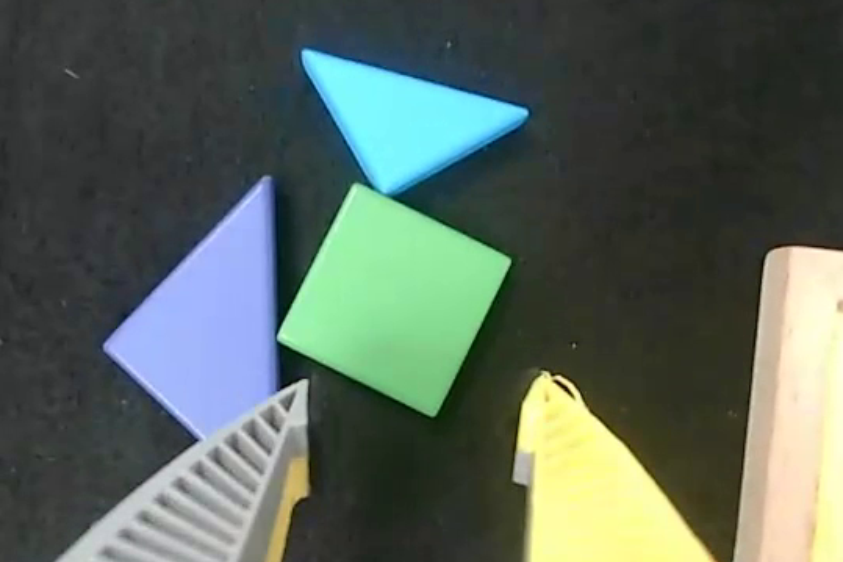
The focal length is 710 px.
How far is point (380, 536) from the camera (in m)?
0.144
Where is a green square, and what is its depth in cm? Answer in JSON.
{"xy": [394, 298], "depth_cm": 13.7}
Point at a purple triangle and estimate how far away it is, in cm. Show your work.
Position in the image: (207, 321)
Endpoints: (183, 260), (278, 352)
Span in the image = √((278 - 183)² + (352 - 260)²) = 132 px
Physical span ≈ 2.5 cm
Distance from the camera = focal length · physical span / span in the image = 710 · 2.5 / 132 = 13.4 cm
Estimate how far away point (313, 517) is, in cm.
14.4
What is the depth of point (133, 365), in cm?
13.7
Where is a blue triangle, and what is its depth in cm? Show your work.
Position in the image: (405, 119)
Endpoints: (385, 194), (416, 79)
Span in the image = √((416 - 385)² + (194 - 79)²) = 119 px
Physical span ≈ 2.3 cm
Distance from the camera = focal length · physical span / span in the image = 710 · 2.3 / 119 = 13.7 cm
